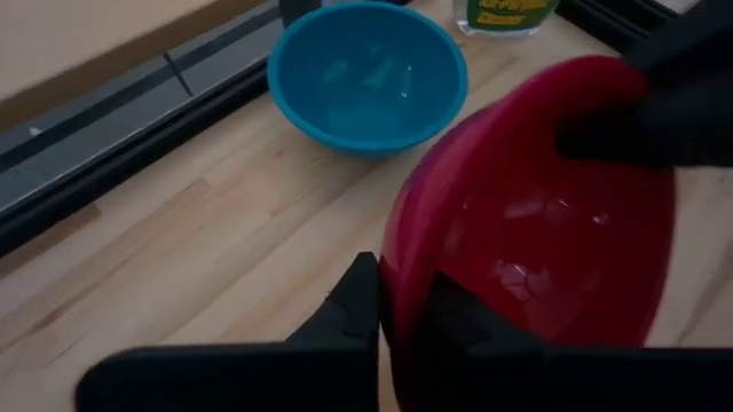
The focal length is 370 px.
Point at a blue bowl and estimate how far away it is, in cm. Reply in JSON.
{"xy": [368, 76], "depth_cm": 34.1}
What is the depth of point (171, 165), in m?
0.319
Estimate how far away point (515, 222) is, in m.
0.135
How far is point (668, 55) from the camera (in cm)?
9.9
